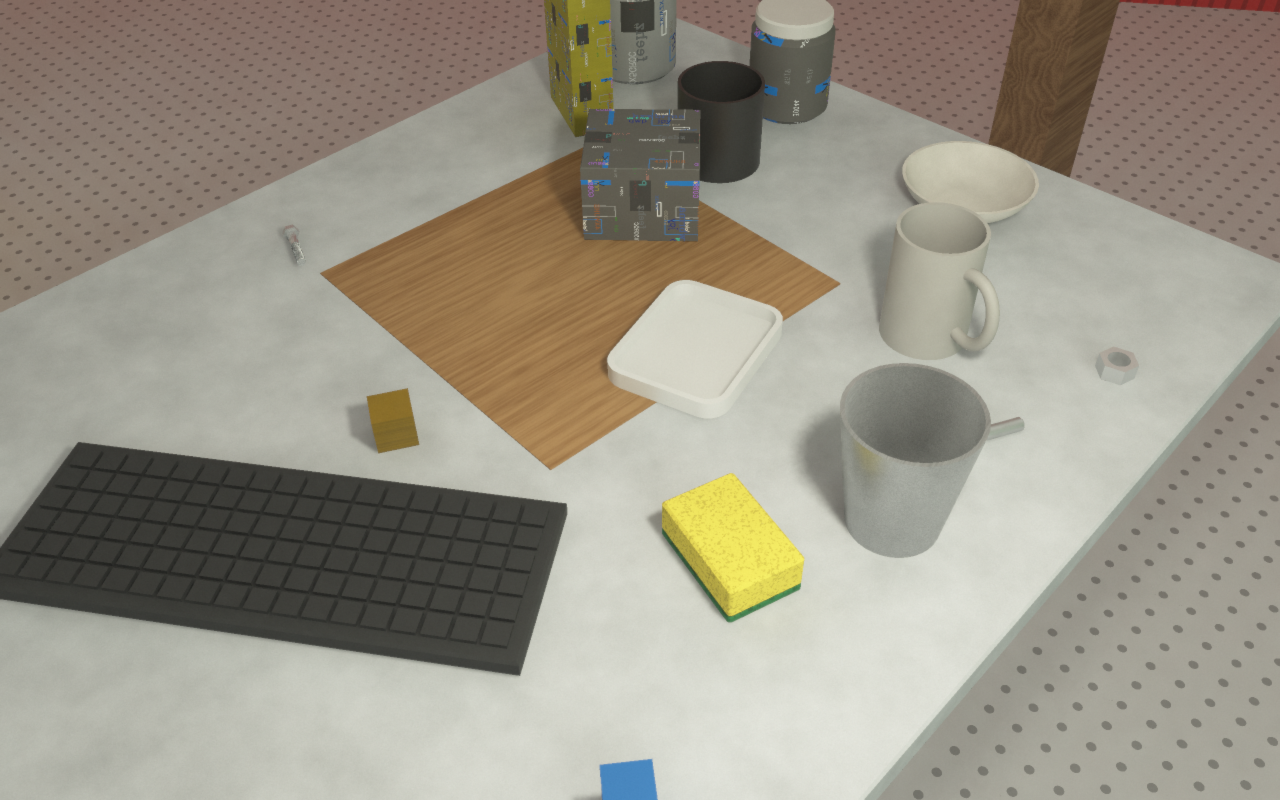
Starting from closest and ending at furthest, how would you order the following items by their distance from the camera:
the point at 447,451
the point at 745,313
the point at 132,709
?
the point at 132,709 → the point at 447,451 → the point at 745,313

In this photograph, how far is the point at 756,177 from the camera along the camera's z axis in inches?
42.72

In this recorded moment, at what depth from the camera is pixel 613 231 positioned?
100.6 centimetres

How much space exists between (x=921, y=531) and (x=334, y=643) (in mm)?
371

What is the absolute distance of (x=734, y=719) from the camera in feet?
2.202

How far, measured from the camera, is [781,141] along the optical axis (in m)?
1.131

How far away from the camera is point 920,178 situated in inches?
41.65

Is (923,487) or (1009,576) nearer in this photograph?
(923,487)

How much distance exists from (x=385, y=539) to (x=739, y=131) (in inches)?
20.17

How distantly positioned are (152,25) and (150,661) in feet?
9.177

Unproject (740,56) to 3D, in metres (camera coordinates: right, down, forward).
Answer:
(0.109, -0.374, 1.259)

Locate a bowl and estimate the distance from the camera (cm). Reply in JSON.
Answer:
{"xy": [971, 178], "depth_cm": 106.8}

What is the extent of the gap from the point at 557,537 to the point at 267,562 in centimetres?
18.6

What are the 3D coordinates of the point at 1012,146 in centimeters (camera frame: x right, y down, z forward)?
(65.0, -44.2, 201.6)

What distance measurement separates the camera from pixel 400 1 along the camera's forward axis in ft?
10.305

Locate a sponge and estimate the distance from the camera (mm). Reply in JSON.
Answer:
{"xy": [732, 547], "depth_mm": 722}

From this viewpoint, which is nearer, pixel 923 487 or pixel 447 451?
pixel 923 487

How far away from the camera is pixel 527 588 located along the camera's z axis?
724mm

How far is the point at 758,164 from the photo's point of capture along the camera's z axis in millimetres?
1094
